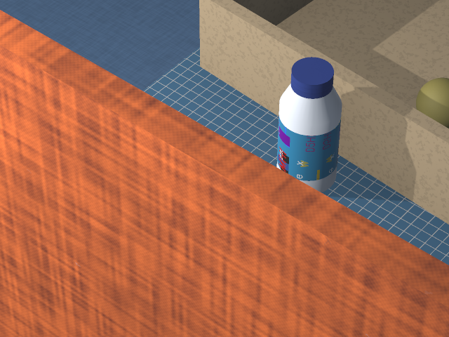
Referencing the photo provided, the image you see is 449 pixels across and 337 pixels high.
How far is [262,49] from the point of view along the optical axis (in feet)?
3.586

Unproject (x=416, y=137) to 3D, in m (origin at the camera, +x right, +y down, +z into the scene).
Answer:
(0.136, -0.022, 1.017)

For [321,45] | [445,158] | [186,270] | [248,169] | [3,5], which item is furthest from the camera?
[3,5]

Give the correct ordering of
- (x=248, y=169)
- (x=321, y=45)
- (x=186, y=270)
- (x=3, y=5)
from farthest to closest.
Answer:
(x=3, y=5) > (x=321, y=45) > (x=186, y=270) > (x=248, y=169)

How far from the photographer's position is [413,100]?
3.719ft

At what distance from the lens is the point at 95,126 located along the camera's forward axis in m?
0.707

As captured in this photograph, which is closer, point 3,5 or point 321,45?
point 321,45

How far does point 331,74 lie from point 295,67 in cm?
2.6

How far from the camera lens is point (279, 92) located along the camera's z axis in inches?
43.57

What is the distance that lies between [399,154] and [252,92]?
14.9cm

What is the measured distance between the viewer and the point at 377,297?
632 mm

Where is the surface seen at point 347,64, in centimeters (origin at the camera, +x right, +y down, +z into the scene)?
(10.0, -8.5, 116.5)

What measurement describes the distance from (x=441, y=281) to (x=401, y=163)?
437 millimetres

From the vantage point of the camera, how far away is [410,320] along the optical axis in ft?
2.051

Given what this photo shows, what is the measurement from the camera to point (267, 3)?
117.2 cm

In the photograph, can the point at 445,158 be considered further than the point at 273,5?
No

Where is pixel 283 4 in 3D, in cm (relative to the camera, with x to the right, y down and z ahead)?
(4.9, -13.6, 119.1)

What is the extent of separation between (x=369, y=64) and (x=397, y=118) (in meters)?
0.152

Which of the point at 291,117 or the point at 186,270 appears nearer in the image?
the point at 186,270

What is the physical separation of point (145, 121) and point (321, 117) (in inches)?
13.66

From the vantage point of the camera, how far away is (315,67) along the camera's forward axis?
1.010 m

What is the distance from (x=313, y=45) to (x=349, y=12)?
0.179 feet

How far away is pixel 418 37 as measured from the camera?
1189mm
